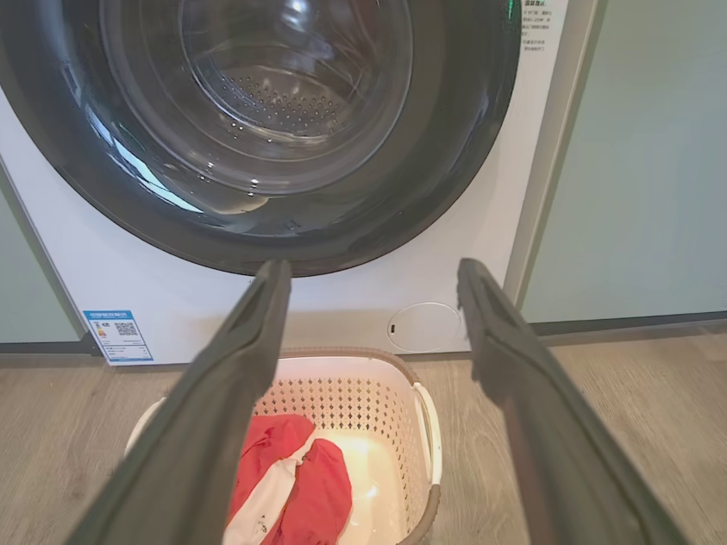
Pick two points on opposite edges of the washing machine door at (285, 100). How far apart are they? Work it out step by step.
Actual span ≈ 47.8 cm
Edge pixels: (9, 100), (510, 100)
Apparent span = 510 - 9 = 501 px
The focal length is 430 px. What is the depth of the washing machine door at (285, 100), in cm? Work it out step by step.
Distance from the camera = focal length · actual span / apparent span = 430 · 47.8 / 501 = 41.0 cm
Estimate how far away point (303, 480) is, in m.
0.449
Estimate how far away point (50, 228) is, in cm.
50.4
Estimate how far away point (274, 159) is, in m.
0.495
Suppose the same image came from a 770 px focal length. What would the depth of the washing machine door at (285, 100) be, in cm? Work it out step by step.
Distance from the camera = focal length · actual span / apparent span = 770 · 47.8 / 501 = 73.5 cm
